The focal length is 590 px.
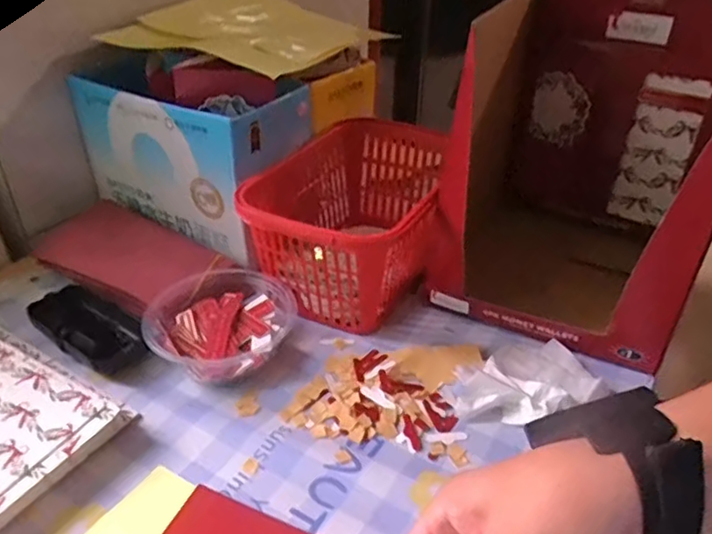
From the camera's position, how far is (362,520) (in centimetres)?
36.2

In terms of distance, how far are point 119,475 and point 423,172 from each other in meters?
0.398

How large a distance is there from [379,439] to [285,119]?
295mm

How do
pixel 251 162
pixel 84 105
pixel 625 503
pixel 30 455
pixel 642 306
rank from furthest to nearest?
pixel 84 105 > pixel 251 162 > pixel 642 306 > pixel 30 455 > pixel 625 503

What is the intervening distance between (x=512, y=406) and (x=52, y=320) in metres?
0.366

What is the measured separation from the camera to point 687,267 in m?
0.404

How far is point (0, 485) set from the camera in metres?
0.350

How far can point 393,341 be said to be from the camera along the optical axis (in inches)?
19.63

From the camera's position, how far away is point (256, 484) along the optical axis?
0.383 metres

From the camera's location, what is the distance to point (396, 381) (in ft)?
1.482

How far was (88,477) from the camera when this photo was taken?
0.387 metres

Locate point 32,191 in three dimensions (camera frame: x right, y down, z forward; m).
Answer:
(-0.343, -0.080, 0.624)

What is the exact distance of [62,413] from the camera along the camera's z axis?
39.4 centimetres

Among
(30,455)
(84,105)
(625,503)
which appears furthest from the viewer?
(84,105)

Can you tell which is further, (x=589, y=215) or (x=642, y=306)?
(x=589, y=215)

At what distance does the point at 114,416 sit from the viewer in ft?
1.305

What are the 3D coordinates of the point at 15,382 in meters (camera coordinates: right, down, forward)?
(-0.242, 0.082, 0.418)

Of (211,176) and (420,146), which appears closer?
(211,176)

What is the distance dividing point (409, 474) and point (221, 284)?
23.0cm

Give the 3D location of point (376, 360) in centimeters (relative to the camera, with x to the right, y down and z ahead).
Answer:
(1.6, 7.5, 47.5)

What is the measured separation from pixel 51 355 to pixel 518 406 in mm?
366

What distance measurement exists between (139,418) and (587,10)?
1.752 ft
